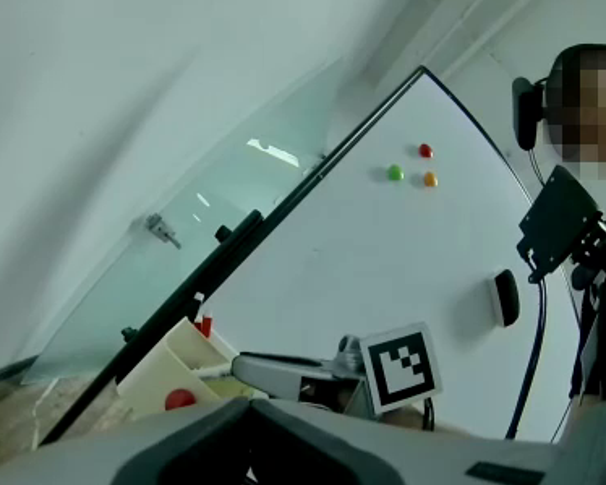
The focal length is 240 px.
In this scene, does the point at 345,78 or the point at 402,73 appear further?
the point at 402,73

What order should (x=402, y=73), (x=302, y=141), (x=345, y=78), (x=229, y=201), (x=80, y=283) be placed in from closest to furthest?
(x=80, y=283) → (x=229, y=201) → (x=302, y=141) → (x=345, y=78) → (x=402, y=73)

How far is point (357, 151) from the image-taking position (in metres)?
0.425

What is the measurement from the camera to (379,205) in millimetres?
415

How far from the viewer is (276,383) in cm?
20.2

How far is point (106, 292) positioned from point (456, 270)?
1.209 metres

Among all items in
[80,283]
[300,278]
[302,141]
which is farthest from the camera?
[302,141]

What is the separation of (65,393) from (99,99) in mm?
1402

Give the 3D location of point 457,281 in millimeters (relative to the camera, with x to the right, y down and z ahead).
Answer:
(292, 65, 436)

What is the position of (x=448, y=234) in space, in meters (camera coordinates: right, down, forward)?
(0.272, -0.020, 0.447)

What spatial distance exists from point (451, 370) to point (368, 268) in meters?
0.263

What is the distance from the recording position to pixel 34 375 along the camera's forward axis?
62.1 cm

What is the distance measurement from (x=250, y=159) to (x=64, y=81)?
97.1 centimetres

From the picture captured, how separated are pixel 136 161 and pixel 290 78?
2.780ft

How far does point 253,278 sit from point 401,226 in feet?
0.858

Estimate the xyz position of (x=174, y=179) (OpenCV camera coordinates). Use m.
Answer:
(-0.510, -0.272, 0.900)

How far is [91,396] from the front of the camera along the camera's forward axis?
23.0 centimetres

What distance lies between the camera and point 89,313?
2.585 ft

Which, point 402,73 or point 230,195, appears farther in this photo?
point 402,73

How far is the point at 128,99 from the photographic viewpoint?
432 millimetres

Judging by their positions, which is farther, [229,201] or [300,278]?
[229,201]

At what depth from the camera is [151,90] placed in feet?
1.548

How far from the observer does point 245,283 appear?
33.3 centimetres
